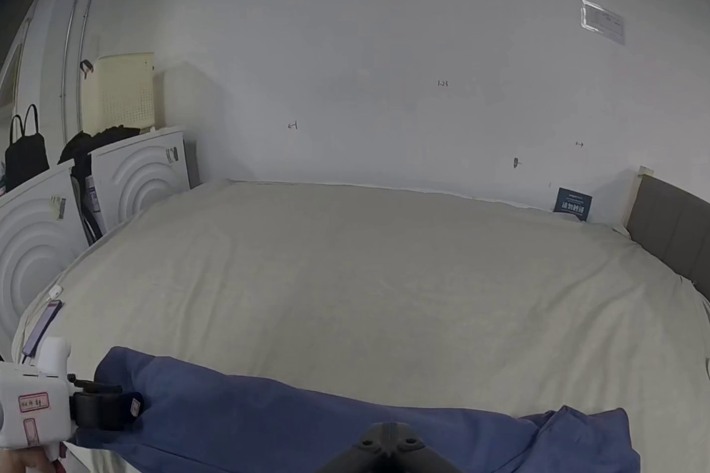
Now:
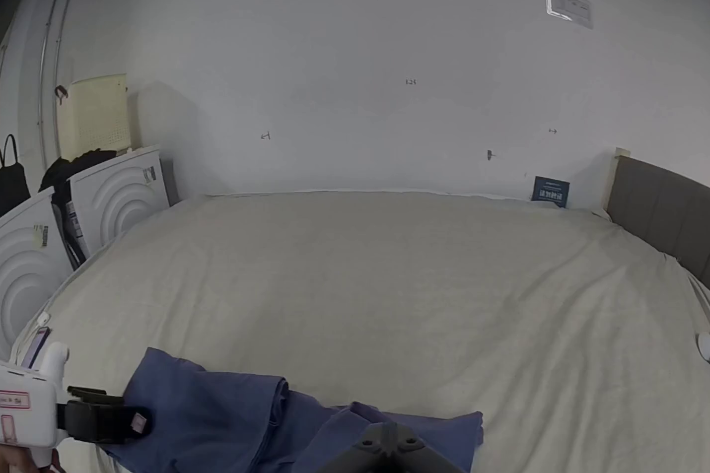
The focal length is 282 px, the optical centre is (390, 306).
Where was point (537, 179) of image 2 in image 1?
[561, 191]
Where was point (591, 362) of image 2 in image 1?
[609, 377]
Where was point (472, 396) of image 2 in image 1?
[499, 403]
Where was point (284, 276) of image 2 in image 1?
[312, 269]
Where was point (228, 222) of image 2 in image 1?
[251, 209]
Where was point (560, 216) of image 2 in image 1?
[581, 230]
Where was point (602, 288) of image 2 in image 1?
[621, 305]
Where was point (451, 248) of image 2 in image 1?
[477, 254]
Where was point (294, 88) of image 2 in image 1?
[325, 80]
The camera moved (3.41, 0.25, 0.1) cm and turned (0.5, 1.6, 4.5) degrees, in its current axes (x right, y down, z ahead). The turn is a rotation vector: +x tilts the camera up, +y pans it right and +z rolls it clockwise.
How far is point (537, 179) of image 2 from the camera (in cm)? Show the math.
In image 1: (561, 191)
Lens distortion: too large to triangulate
Estimated depth ≈ 105.5 cm
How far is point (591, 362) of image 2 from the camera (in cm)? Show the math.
In image 1: (609, 377)
Lens distortion: too large to triangulate
Estimated depth ≈ 33.4 cm
